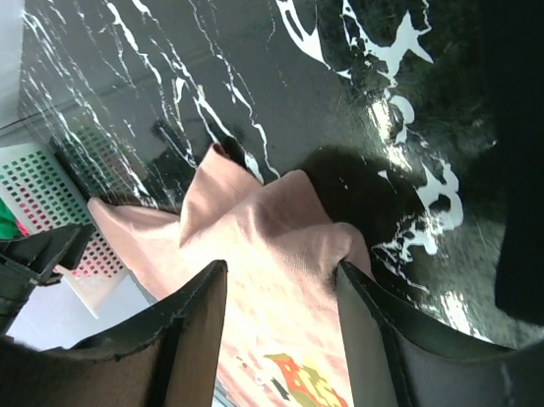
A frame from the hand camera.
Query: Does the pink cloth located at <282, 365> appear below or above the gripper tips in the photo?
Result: below
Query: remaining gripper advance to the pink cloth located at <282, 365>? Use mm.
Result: 48 mm
